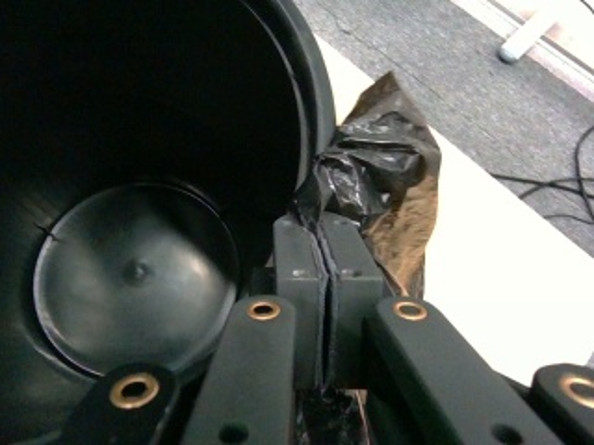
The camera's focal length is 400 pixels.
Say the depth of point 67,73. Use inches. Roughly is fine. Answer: 10 in
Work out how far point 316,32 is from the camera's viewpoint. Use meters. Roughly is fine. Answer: 1.37 m
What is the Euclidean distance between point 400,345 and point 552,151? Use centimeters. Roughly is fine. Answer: 154 cm
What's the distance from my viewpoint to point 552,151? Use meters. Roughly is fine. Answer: 1.35 m
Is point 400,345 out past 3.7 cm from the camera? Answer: yes
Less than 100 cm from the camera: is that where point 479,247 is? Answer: yes
